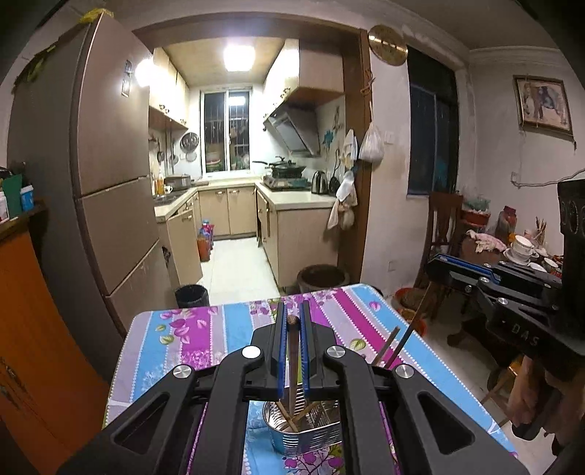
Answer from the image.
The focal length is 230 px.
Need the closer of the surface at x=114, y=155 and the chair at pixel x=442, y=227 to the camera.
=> surface at x=114, y=155
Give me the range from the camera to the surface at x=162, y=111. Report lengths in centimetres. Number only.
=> 153.4
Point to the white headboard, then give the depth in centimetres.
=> Not in view.
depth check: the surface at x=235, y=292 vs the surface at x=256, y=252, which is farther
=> surface at x=256, y=252
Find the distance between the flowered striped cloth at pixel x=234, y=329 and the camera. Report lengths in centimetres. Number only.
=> 55.2
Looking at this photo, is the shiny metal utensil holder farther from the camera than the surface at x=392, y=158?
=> No.
